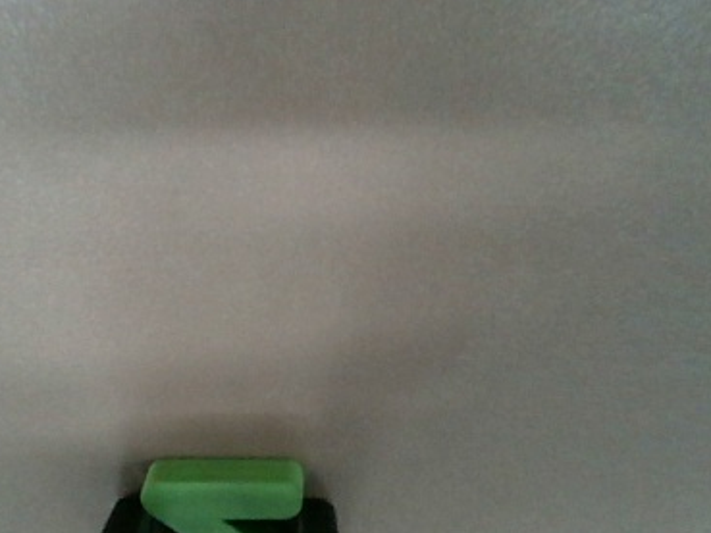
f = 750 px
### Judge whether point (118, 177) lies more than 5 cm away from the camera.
yes

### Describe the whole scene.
A plain, greyish-beige surface fills nearly all of the view, with soft bands of light and shadow across it. At the bottom, left of centre, a rounded green piece sits against black parts and is cut off by the edge of the photo. The image is blurry and a little grainy.

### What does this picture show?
It shows a blurry, mostly bare greyish-beige surface, with a green piece and black parts poking in at the bottom left.

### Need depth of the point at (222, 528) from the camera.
Maybe 14.4 cm.

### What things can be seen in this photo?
A plain greyish-beige surface and a green piece with black parts around it at the bottom edge.

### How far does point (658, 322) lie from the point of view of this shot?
Maybe 14.5 cm.

